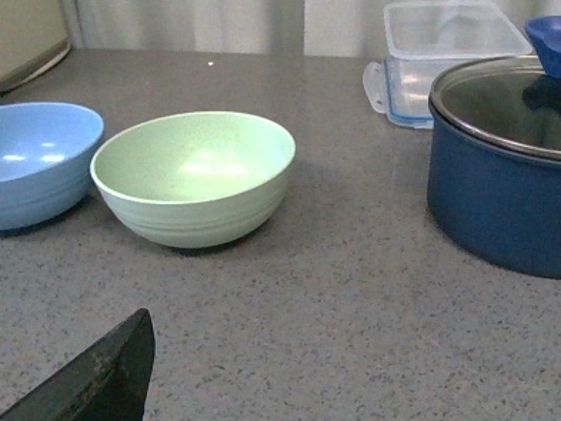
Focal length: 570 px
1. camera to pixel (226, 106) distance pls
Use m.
Approximately 0.604 metres.
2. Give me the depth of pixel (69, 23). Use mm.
Approximately 784 millimetres.
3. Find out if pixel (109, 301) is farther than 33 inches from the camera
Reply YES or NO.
NO.
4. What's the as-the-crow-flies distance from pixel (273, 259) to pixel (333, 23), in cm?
Approximately 44.1 centimetres.
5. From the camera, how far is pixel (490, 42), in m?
Approximately 0.665 metres.
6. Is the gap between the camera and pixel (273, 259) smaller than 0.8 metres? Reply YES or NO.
YES.
